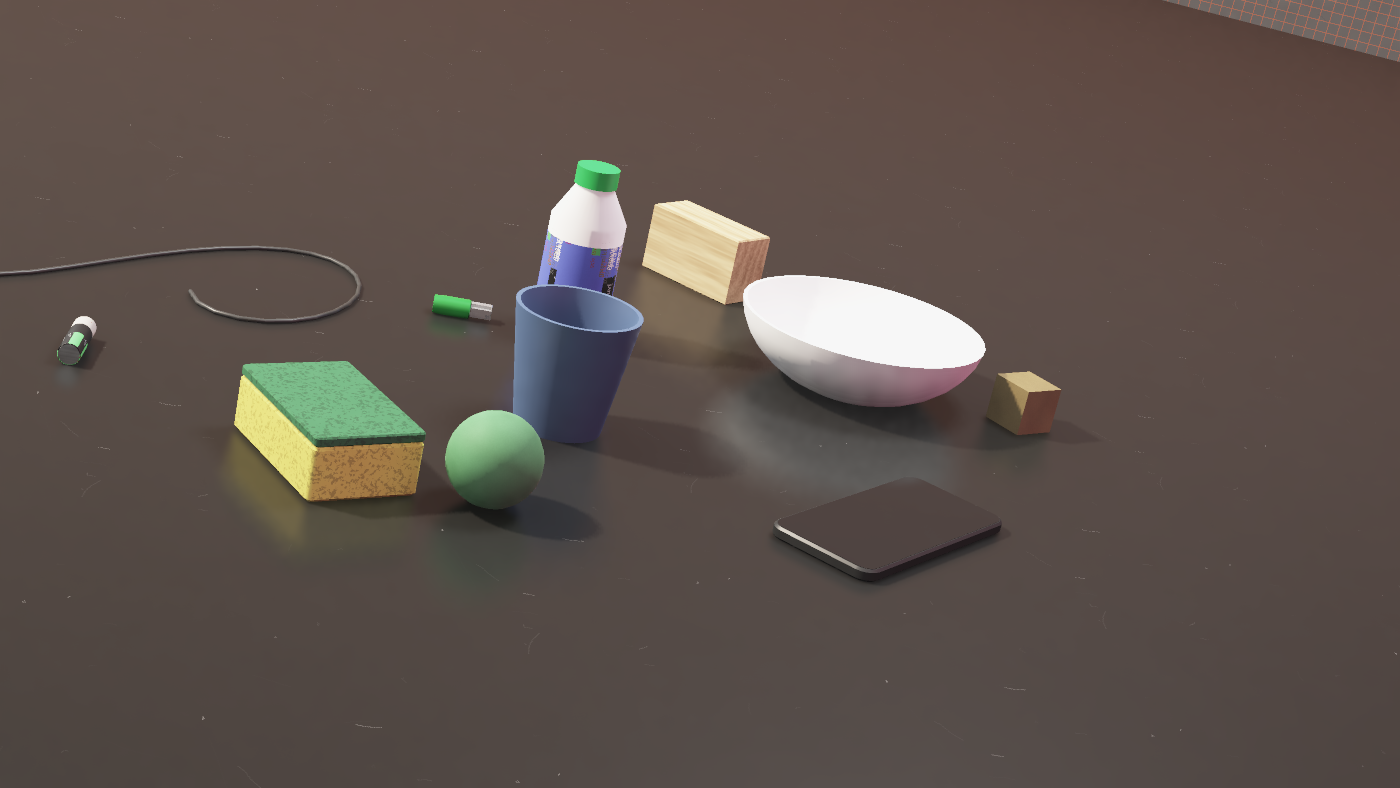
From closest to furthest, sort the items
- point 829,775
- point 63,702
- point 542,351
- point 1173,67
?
point 63,702
point 829,775
point 542,351
point 1173,67

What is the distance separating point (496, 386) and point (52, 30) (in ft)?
2.71

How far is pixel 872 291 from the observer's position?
1710mm

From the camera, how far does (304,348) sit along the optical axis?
4.899 feet

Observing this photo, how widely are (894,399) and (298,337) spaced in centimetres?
40.7

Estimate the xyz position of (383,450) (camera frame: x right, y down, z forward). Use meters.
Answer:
(-0.178, 0.032, 1.288)

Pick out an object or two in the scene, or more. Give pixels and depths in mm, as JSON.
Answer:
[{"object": "bowl", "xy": [861, 335], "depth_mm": 1703}, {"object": "block", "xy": [704, 251], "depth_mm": 1764}]

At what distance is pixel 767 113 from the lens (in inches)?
94.01

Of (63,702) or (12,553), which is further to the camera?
(12,553)

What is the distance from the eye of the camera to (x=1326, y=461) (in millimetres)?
1711

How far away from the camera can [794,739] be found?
1.14 meters

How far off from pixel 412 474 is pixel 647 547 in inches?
5.53

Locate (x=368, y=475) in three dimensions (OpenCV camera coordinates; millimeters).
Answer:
(-186, 46, 1290)

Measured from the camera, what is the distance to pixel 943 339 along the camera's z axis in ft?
5.51

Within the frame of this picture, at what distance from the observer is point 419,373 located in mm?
1494

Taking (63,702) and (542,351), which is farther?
(542,351)

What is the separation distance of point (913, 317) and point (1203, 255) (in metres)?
0.61

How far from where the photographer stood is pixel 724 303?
1.76 m
